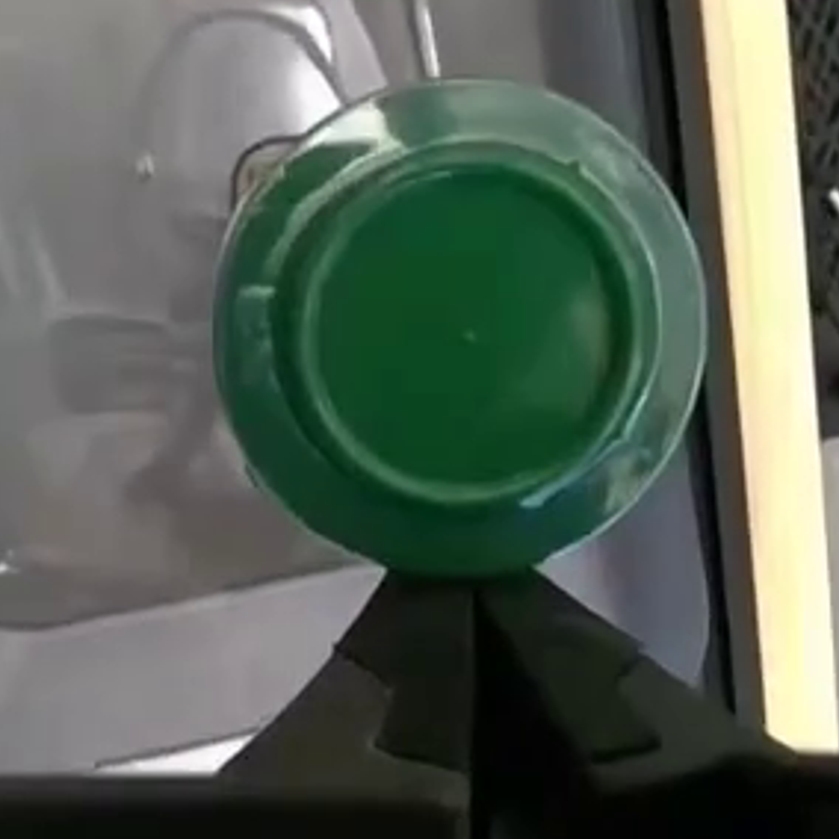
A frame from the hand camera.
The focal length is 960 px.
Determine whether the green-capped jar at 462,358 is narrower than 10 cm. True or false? true
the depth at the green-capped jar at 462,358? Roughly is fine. 9 cm
